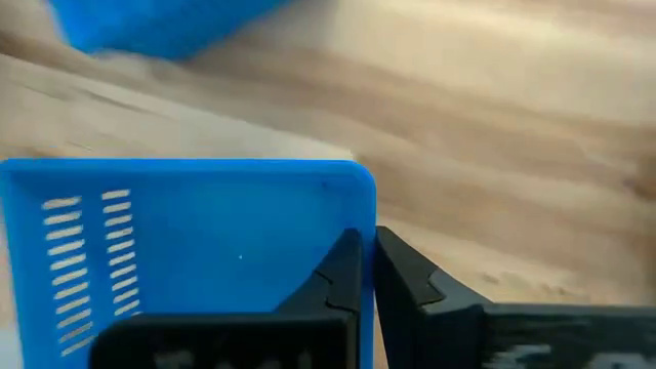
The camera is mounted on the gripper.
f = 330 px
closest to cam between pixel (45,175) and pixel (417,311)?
Pixel (417,311)
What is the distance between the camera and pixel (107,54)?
224mm
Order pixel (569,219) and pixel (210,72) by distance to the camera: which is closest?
Pixel (569,219)
